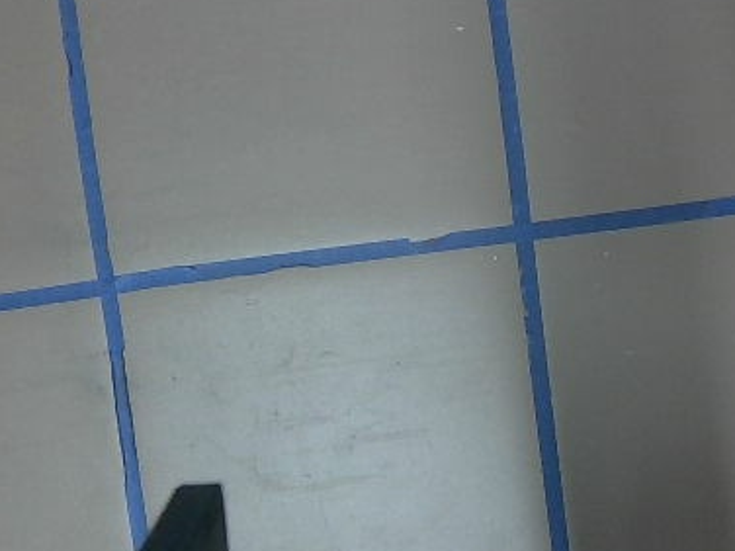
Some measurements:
Input: Is distance camera to the spot at pixel (47, 471) smaller than 0.3 m?
Output: No.
Input: How far is the spot at pixel (513, 32) from me, looking through this camera?
Output: 0.501 m.
Input: does the camera sit more than 0.2 m from the spot at pixel (61, 448)
Output: Yes.
Input: What's the z-distance of the spot at pixel (24, 102) from the camera?
Output: 0.536 m.
Input: please estimate depth for the spot at pixel (135, 444)
Output: 0.526 m.
Input: What's the camera depth reading for the spot at pixel (691, 448)?
Output: 0.488 m.
Input: Give me the depth of the spot at pixel (278, 145).
Output: 0.517 m.
Input: Can you measure the spot at pixel (61, 448) to the spot at pixel (513, 32)?
Output: 0.349 m.
